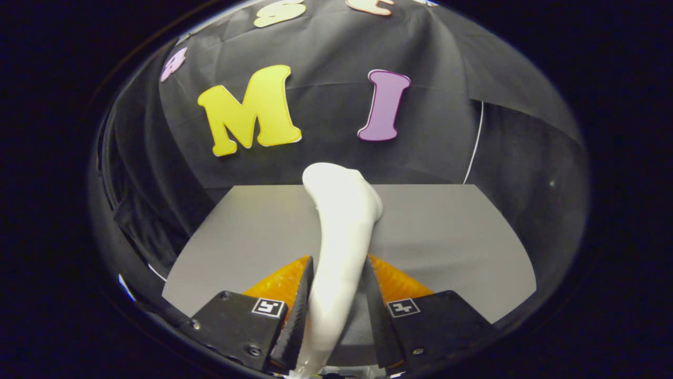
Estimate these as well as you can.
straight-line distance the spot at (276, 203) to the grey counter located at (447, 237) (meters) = 0.253
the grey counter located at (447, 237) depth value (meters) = 0.172
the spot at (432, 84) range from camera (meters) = 0.397
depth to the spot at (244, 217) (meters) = 0.224
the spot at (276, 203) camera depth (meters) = 0.258
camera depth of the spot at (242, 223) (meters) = 0.210
